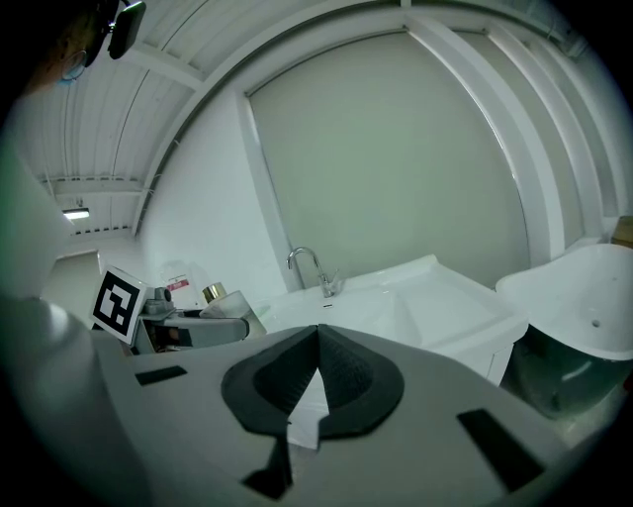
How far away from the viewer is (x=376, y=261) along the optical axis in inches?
30.81

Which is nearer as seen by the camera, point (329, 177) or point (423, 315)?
point (423, 315)

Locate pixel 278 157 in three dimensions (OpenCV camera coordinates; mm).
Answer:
(-264, -623, 878)

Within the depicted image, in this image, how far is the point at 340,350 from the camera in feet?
0.243

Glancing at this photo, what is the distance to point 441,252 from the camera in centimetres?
65.9

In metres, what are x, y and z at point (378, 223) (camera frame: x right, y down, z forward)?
(0.316, -0.151, 0.750)

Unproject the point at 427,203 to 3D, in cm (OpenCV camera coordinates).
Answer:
(56.3, -25.0, 65.0)

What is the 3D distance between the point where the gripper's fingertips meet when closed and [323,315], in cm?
56.0

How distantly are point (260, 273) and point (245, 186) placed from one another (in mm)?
531

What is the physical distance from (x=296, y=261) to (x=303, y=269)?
0.218ft

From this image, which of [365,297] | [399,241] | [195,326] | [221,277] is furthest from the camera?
[221,277]

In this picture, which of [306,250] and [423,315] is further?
[306,250]

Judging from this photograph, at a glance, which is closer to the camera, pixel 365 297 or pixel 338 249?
pixel 365 297

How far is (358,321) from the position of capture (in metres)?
0.562

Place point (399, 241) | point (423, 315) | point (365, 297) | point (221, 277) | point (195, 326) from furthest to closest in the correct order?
point (221, 277), point (399, 241), point (365, 297), point (423, 315), point (195, 326)

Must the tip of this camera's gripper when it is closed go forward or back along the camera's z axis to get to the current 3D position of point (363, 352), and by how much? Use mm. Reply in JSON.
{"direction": "back", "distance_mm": 41}

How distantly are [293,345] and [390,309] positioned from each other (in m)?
0.562

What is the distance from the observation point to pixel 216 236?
94.4 cm

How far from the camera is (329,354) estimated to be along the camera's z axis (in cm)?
8.3

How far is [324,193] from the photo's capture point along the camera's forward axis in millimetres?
818

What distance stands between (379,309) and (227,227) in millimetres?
984

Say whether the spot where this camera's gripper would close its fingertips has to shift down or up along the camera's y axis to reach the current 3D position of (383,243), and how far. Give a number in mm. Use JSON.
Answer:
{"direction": "up", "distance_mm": 100}

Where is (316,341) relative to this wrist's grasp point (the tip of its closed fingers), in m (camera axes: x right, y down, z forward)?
(0.006, 0.010, -0.009)

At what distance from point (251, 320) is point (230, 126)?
1278mm

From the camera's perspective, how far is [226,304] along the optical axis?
6.42 inches

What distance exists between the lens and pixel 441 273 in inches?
18.44

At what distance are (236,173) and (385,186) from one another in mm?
882
